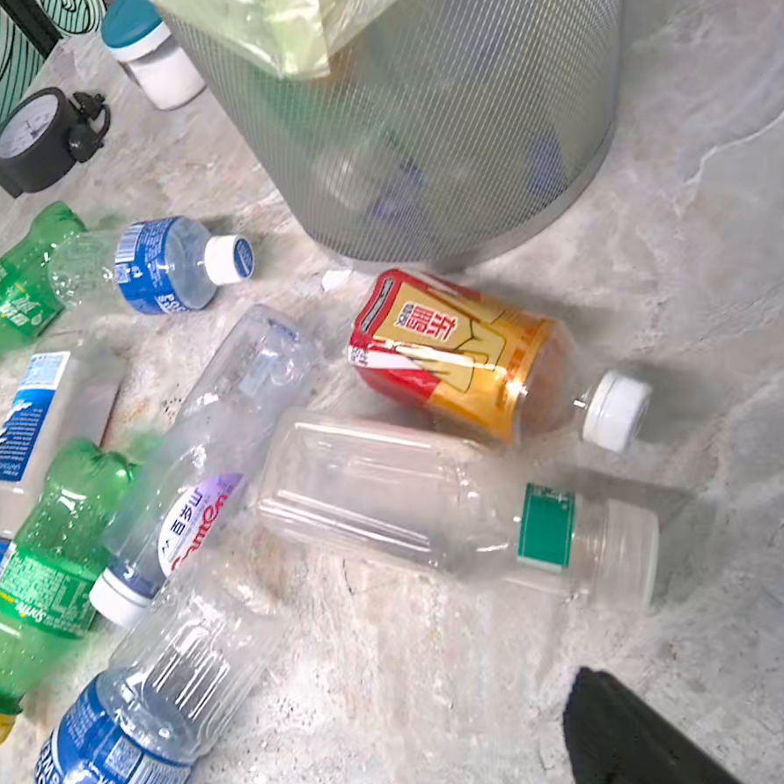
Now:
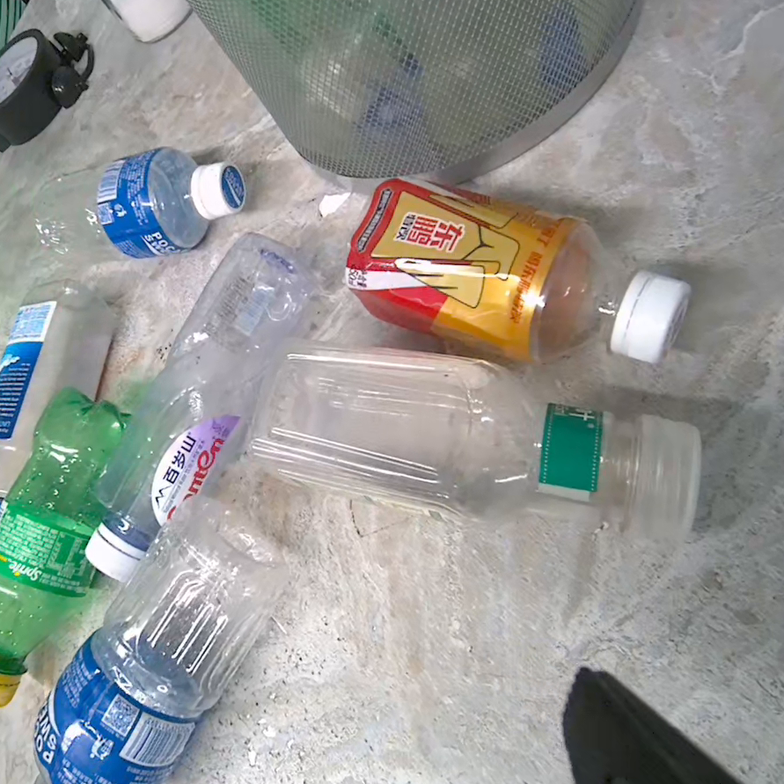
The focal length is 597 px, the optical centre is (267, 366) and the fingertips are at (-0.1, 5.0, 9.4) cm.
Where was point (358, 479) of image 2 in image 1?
[354, 542]
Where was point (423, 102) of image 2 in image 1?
[421, 201]
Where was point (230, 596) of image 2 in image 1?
[231, 646]
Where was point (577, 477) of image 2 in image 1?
[551, 551]
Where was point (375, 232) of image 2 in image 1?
[377, 317]
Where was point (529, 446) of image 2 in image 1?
[509, 520]
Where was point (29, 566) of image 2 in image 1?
[35, 607]
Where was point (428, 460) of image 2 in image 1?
[419, 528]
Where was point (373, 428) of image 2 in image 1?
[367, 493]
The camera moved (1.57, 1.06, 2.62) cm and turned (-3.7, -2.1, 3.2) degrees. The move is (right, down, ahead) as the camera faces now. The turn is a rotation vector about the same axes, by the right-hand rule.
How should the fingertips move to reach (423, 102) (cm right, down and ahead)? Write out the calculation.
In image 1: (421, 201)
Lens distortion: small, but non-square pixels can throw off triangulation
Depth ~ 27.4 cm
Right of the camera ~ 7.2 cm
Down from the camera ~ -11.4 cm
From the fingertips = (right, down, depth) - fingertips = (7.2, -11.4, 27.4) - (-0.1, 5.0, 9.4) = (7.3, -16.4, 18.0) cm
Between the fingers? no
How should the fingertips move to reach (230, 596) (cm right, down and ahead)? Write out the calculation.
In image 1: (231, 646)
Lens distortion: small
With the camera's turn undone = (231, 646) rotated by (3.7, 2.1, -3.2) degrees = (268, 601)
Parallax in x = 268 - 230 = 38 px
Pixels from centre = 268 - 267 = 1 px
Depth = (focal length * move right - pixels from centre * move ahead) / parallax = (597 * 1.57 - 1 * 2.62) / 38 = (937.29 - 2.62) / 38 = 934.67 / 38 = 24.6 cm
Right of the camera ~ -1.5 cm
Down from the camera ~ 8.9 cm
From the fingertips = (right, down, depth) - fingertips = (-1.5, 8.9, 24.6) - (-0.1, 5.0, 9.4) = (-1.4, 3.9, 15.2) cm
Between the fingers? no
